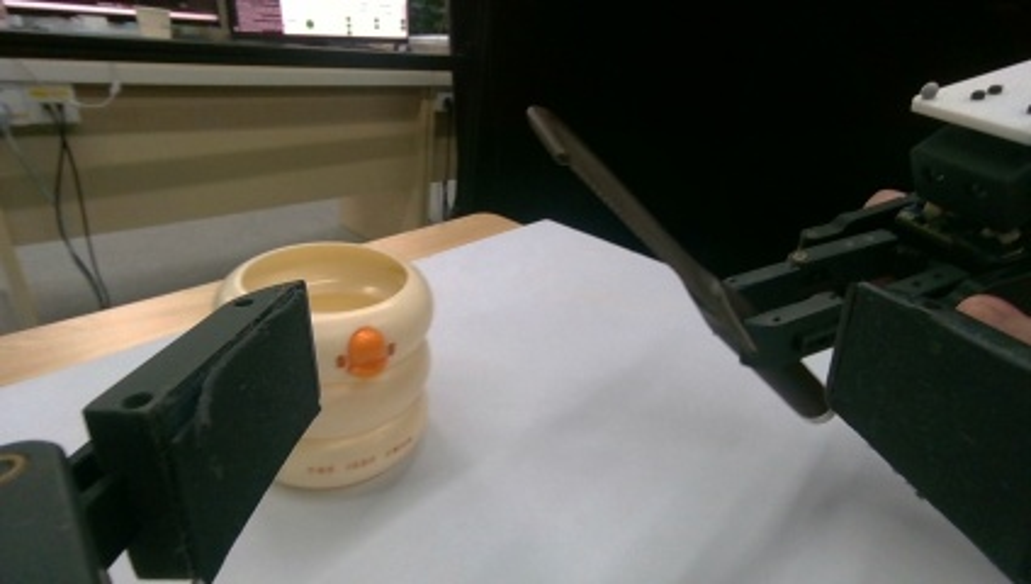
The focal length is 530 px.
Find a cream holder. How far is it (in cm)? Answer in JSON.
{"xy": [341, 451], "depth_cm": 25.3}
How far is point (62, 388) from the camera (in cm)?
31.2
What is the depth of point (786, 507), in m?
0.293
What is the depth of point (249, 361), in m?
0.072
